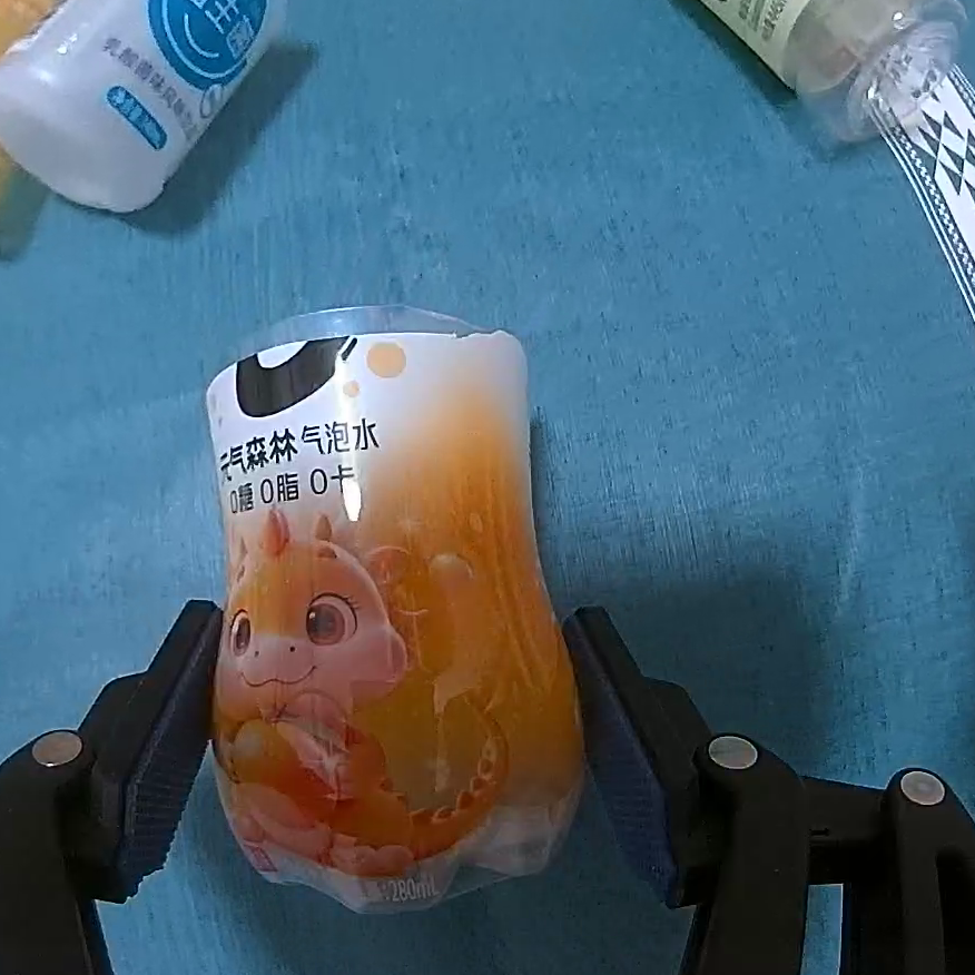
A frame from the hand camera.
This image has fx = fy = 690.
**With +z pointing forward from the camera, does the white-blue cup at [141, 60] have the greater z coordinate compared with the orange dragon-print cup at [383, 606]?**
yes

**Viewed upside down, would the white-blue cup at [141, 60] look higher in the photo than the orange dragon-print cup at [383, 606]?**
no

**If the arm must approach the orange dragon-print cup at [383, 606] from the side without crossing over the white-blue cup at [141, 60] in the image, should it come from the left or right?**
right

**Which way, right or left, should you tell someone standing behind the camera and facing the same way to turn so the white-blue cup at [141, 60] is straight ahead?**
left

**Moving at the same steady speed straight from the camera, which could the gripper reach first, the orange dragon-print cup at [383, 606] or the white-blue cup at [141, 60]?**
the orange dragon-print cup

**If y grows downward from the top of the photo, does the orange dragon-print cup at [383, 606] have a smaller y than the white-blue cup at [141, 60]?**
no

